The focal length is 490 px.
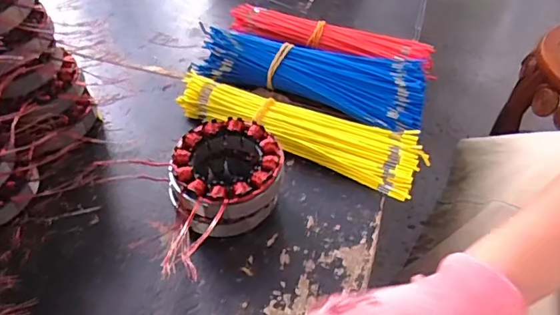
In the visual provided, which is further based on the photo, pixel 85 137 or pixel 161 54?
pixel 161 54

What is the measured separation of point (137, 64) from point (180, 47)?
0.06 metres

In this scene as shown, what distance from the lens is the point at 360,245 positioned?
0.40 meters

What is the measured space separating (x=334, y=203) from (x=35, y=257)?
0.25 metres

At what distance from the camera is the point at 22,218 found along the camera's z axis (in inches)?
16.27

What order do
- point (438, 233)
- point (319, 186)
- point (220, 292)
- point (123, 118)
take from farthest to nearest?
1. point (438, 233)
2. point (123, 118)
3. point (319, 186)
4. point (220, 292)

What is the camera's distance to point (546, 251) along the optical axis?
0.30 meters

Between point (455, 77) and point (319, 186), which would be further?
point (455, 77)

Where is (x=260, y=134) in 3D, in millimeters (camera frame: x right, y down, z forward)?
(-16, -19, 401)

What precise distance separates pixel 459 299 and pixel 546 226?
0.09m

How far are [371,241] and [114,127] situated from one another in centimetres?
27.6

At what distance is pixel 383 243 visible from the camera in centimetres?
107.3

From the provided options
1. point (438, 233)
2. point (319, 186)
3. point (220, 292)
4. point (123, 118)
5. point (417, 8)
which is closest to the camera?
point (220, 292)

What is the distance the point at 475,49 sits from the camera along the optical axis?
1.54 meters

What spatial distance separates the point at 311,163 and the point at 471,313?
0.23 metres

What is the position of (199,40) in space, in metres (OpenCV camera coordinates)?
(-0.095, -0.139, 0.585)

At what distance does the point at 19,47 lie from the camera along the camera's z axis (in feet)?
1.25

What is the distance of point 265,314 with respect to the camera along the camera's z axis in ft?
1.17

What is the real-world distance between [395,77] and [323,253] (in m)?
0.21

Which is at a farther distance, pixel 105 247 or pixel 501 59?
pixel 501 59

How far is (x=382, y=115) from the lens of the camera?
48.9 cm

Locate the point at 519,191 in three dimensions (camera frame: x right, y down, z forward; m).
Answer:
(0.242, 0.034, 0.497)

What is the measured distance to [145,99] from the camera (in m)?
0.53
